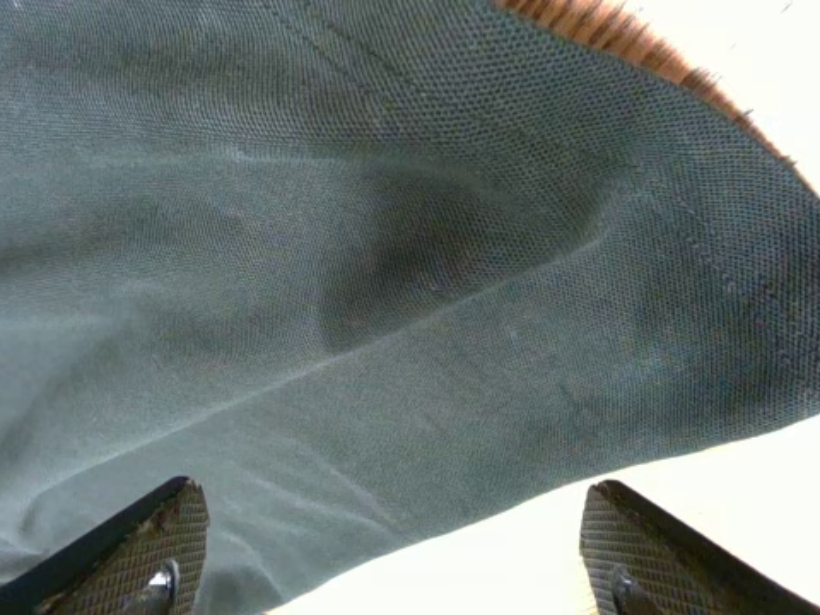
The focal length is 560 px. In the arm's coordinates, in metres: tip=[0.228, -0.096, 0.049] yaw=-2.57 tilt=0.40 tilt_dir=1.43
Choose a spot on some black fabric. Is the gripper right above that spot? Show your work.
Black fabric: pixel (332, 255)
Going straight down, the gripper lands at: (453, 304)
Error right in the picture ≈ -0.033 m
Error up in the picture ≈ 0.007 m
Picture right, in the arm's axes = (cos(yaw), sin(yaw)) = (cos(-2.57), sin(-2.57)) = (-0.841, -0.541)
Picture up, in the arm's axes = (-sin(yaw), cos(yaw)) = (0.541, -0.841)
Move = error right * picture right + error up * picture up = -0.033 * (-0.841, -0.541) + 0.007 * (0.541, -0.841) = (0.032, 0.012) m
New position = tip + move = (0.228, -0.096) + (0.032, 0.012) = (0.260, -0.084) m
Length of the move = sqrt(0.032^2 + 0.012^2) = 0.034 m
Lined up (within 0.02 m)? 0.034 >= 0.02, so no
